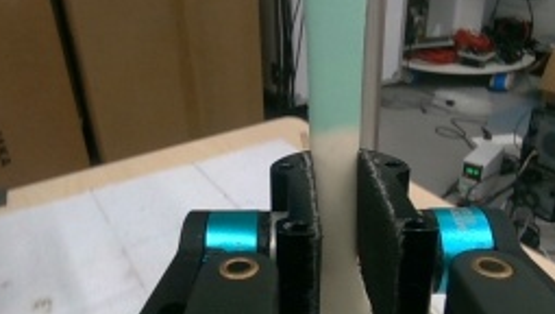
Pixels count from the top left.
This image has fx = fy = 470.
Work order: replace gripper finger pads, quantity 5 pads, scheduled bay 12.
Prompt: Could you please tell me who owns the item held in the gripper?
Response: Sorry, the photo can't show that.

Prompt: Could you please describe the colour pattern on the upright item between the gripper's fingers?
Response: Pale green above, off-white below.

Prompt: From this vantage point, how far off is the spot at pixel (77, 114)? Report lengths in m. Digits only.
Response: 1.90

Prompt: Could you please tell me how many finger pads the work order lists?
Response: The work order lists 5 pads.

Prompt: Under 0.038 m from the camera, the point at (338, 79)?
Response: Nope.

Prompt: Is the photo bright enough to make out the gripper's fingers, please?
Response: Yes, they are clearly visible.

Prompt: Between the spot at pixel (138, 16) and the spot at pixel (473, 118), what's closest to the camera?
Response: spot at pixel (138, 16)

